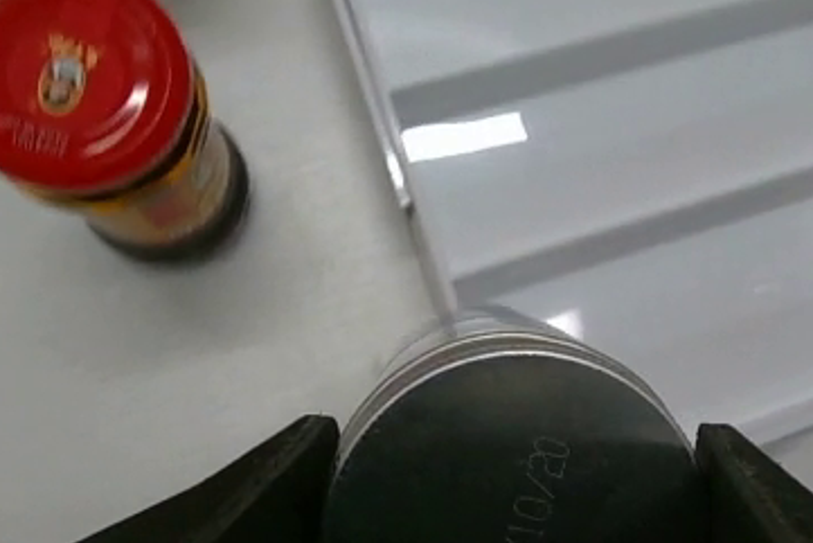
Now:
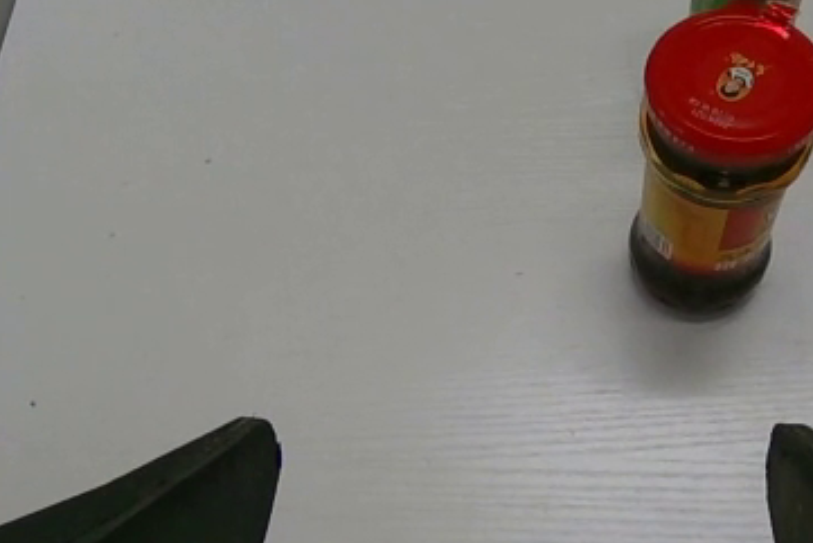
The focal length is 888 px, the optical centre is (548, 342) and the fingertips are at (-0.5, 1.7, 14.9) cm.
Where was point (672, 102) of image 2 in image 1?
out of view
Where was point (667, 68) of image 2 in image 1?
out of view
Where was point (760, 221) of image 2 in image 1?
[187, 198]
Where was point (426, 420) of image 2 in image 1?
out of view
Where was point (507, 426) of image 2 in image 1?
[2, 446]
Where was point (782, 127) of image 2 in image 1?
[140, 134]
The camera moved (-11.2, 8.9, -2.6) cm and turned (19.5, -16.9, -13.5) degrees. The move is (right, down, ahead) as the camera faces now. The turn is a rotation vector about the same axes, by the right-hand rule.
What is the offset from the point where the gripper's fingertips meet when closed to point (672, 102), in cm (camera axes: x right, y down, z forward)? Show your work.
In image 1: out of view, so can't triangulate
Depth by eye ≈ 30.7 cm
Right of the camera = (x − centre x) × depth / focal length = (672 − 548) × 30.7 / 888 = 4.3 cm
Down from the camera = (y − centre y) × depth / focal length = (102 − 342) × 30.7 / 888 = -8.3 cm
Offset = (right, down, depth) − fingertips = (4.3, -8.3, 30.7) − (-0.5, 1.7, 14.9) = (4.8, -10.0, 15.8) cm
If I closed now, would that point be between the fingertips? no
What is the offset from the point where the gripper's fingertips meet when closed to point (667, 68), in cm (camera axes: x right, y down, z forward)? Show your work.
In image 1: out of view, so can't triangulate
Depth by eye ≈ 31.4 cm
Right of the camera = (x − centre x) × depth / focal length = (667 − 548) × 31.4 / 888 = 4.2 cm
Down from the camera = (y − centre y) × depth / focal length = (68 − 342) × 31.4 / 888 = -9.7 cm
Offset = (right, down, depth) − fingertips = (4.2, -9.7, 31.4) − (-0.5, 1.7, 14.9) = (4.7, -11.4, 16.5) cm
If I closed now, would that point be between the fingertips? no
